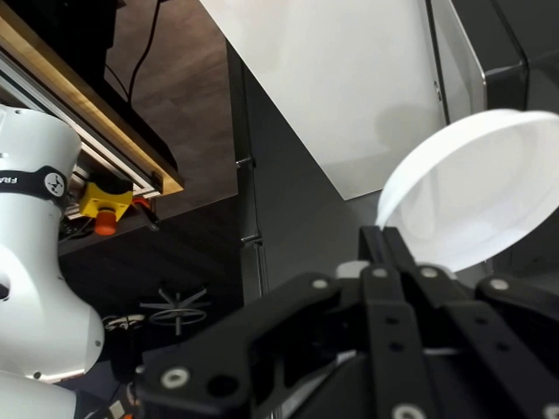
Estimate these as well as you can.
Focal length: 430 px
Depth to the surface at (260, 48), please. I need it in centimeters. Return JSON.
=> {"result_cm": 63.9}
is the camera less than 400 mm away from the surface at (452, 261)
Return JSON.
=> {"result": true}
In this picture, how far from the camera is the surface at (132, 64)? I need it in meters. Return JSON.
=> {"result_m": 1.782}
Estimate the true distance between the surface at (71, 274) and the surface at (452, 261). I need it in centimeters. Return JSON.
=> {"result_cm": 354.6}
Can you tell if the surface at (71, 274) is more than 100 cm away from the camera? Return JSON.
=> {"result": true}
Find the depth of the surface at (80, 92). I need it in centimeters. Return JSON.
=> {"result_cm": 71.5}
